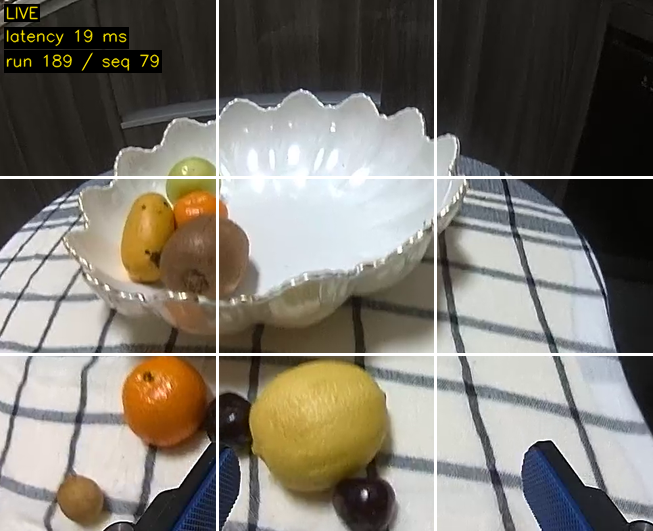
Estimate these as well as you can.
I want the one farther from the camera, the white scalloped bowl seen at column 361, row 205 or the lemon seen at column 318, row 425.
Of the white scalloped bowl seen at column 361, row 205 and the lemon seen at column 318, row 425, the one farther from the camera is the white scalloped bowl.
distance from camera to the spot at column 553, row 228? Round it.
The distance from the camera to the spot at column 553, row 228 comes out to 32 cm.
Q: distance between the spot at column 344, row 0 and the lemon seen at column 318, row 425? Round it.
As the crow flies, the spot at column 344, row 0 to the lemon seen at column 318, row 425 is 74 cm.
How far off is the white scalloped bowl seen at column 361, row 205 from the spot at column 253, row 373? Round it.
Measured in 3D, the distance from the spot at column 253, row 373 to the white scalloped bowl seen at column 361, row 205 is 17 cm.
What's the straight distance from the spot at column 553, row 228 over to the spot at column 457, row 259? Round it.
A string stretched from the spot at column 553, row 228 to the spot at column 457, row 259 would measure 11 cm.
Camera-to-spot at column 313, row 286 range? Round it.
From where the picture was taken, the spot at column 313, row 286 is about 19 cm away.
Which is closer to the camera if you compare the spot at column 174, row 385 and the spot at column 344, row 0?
For the spot at column 174, row 385 versus the spot at column 344, row 0, closer to the camera is the spot at column 174, row 385.
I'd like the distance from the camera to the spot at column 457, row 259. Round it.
From the lens, the spot at column 457, row 259 is about 29 cm away.
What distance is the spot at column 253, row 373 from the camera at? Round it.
From the lens, the spot at column 253, row 373 is about 23 cm away.
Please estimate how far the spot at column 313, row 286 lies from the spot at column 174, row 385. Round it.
The spot at column 174, row 385 lies at a distance from the spot at column 313, row 286 of about 8 cm.
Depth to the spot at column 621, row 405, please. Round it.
Along the camera's viewing axis, the spot at column 621, row 405 is 19 cm out.
